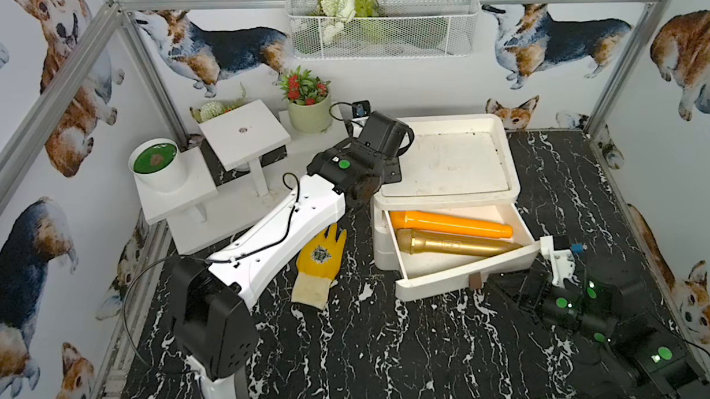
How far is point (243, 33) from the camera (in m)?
1.04
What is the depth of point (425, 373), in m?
0.83
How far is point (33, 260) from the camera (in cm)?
70.4
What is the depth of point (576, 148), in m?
1.22
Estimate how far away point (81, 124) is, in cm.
83.1
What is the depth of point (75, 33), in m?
0.83
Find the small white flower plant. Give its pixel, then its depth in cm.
(209, 109), 106.9 cm
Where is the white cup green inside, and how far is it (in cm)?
(159, 163), 86.9 cm
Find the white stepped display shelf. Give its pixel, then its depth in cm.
(192, 212), 100.5 cm
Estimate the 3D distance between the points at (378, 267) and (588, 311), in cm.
46.1
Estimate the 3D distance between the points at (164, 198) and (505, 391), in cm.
77.9
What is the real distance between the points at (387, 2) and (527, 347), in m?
0.77
